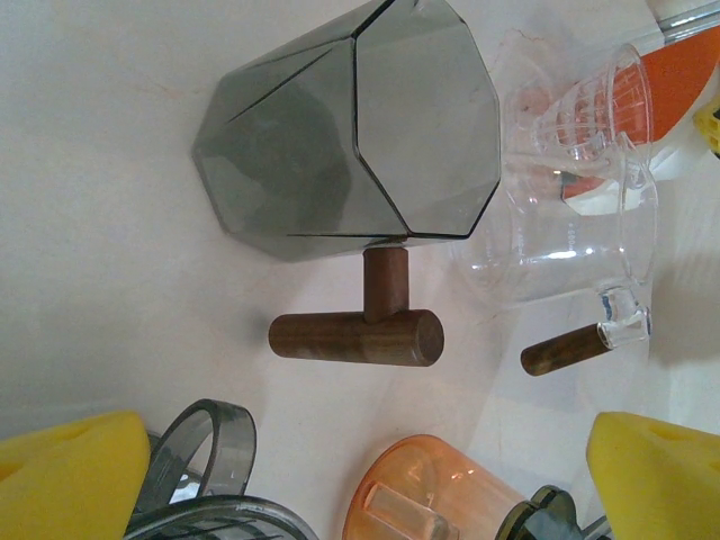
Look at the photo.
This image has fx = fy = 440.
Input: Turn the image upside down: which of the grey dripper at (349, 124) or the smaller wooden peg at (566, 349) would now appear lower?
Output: the grey dripper
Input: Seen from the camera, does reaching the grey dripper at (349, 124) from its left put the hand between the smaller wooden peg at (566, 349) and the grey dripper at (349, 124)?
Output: no
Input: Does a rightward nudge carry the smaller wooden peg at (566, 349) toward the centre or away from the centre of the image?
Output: away from the centre
